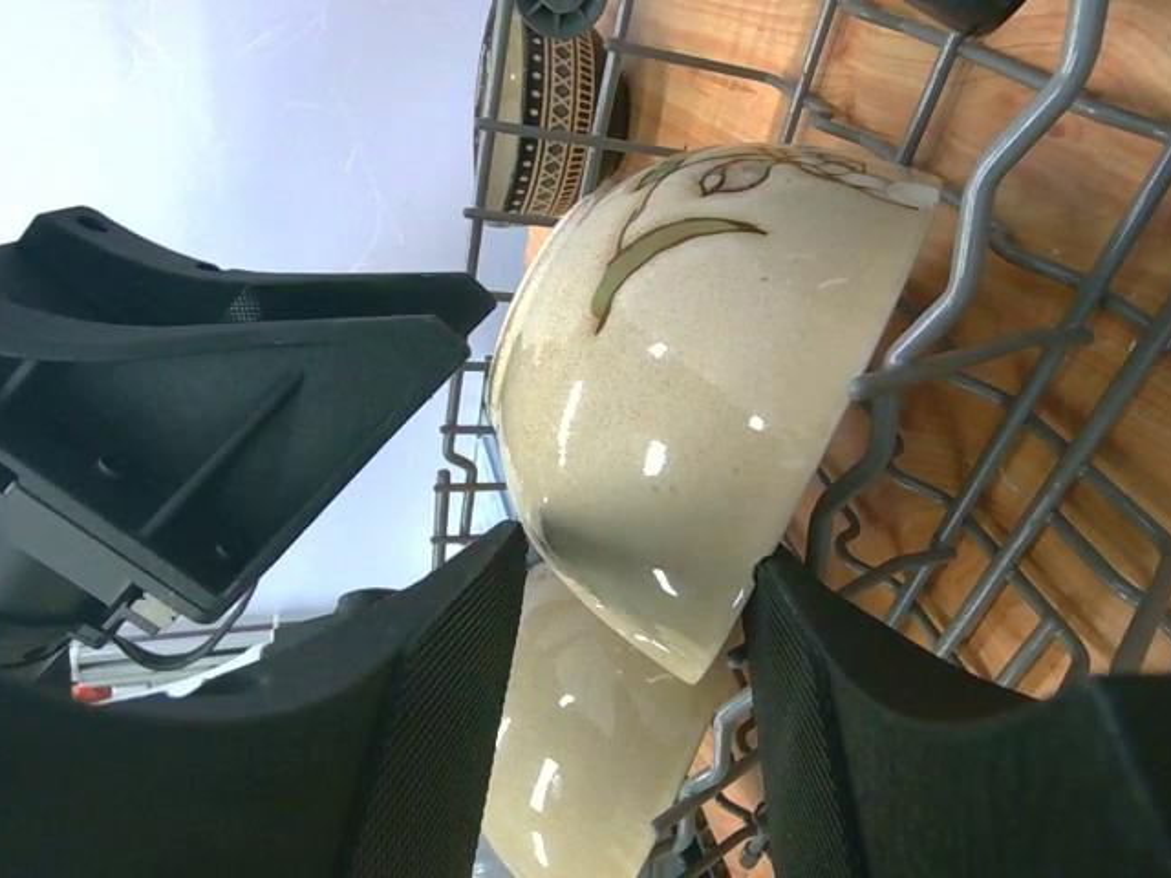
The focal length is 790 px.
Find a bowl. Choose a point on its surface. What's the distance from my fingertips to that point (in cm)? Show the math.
Where the fingertips would meet: pixel (630, 538), depth ≈ 14.9 cm
Bowl: pixel (710, 288), depth ≈ 12.4 cm
Ahead = object depth − fingertip depth = 12.4 − 14.9 = -2.5 cm
Right of the fingertips ≈ 1.4 cm
Down from the fingertips ≈ -4.2 cm
Straight-line distance = √(ahead² + right² + down²) = √((-2.5)² + 1.4² + (-4.2)²) = 5.1 cm
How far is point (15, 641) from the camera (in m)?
0.201
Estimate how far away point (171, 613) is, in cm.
17.8
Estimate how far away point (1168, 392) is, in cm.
14.0
